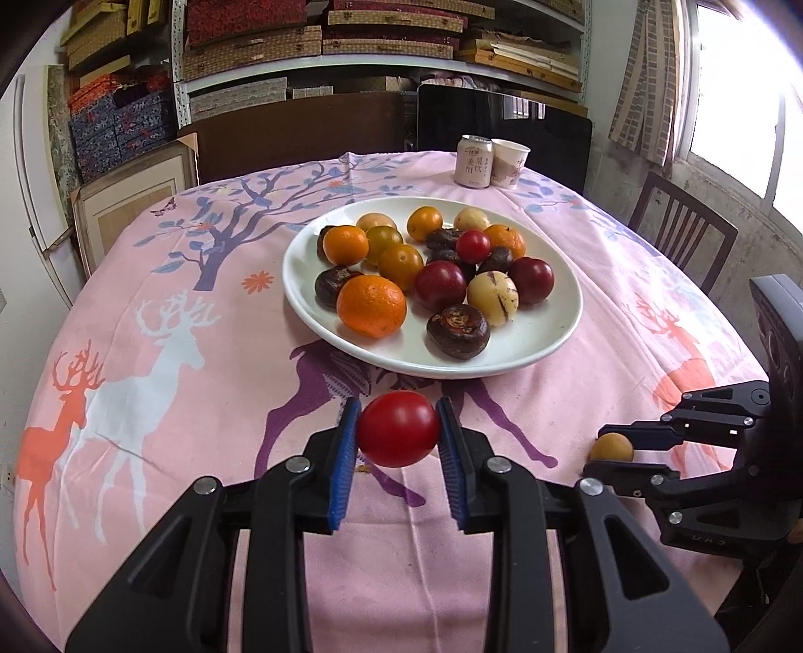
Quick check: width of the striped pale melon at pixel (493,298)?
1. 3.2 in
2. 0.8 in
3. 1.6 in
3.
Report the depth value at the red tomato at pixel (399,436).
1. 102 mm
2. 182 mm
1.
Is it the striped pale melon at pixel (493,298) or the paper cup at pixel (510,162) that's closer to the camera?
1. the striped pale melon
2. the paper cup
1.
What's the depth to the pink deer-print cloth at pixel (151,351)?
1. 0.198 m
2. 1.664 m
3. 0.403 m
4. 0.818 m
1.
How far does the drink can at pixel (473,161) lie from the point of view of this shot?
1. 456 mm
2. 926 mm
1.
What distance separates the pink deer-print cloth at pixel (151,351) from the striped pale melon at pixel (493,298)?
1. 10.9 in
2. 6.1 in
1.
